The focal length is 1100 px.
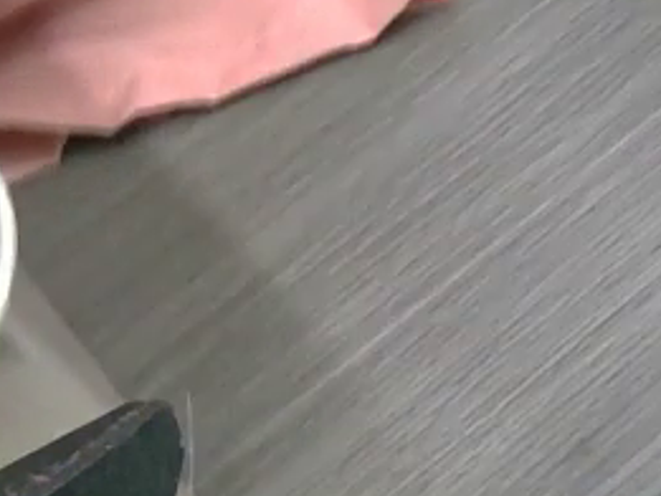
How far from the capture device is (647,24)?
0.322 meters

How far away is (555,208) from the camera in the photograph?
0.299 m

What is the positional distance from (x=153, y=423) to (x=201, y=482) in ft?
0.484

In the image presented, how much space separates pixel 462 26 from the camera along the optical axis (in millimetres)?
344

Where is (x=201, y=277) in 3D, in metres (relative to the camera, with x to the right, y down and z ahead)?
(-0.035, 0.009, 0.324)

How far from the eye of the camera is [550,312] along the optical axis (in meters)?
0.282

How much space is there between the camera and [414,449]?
0.275 m

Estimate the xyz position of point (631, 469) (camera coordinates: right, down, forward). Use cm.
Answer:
(7.3, 5.3, 25.3)

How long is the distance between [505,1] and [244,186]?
10.0cm

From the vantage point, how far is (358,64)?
0.349 metres

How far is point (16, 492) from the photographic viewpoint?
4.52 inches

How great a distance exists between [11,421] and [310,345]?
0.417ft

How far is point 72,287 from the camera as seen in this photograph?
1.109 feet

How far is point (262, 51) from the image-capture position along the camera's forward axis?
356mm

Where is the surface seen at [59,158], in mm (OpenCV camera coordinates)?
(-83, -28, 365)

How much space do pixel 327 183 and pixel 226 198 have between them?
1.24 inches
